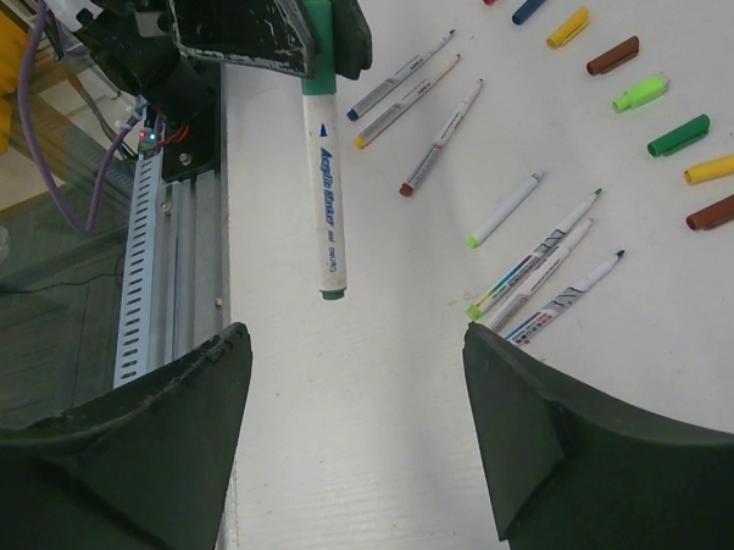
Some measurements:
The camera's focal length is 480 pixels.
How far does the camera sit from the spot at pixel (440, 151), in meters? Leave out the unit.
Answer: 0.413
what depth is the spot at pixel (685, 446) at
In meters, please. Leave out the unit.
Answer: 0.049
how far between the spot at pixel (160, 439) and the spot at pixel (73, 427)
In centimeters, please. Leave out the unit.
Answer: 1.6
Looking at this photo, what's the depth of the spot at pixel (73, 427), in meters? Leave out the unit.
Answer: 0.069
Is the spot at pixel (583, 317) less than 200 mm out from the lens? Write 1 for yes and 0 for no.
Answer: 0
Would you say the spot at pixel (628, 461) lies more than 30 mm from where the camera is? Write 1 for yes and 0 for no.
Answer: 1
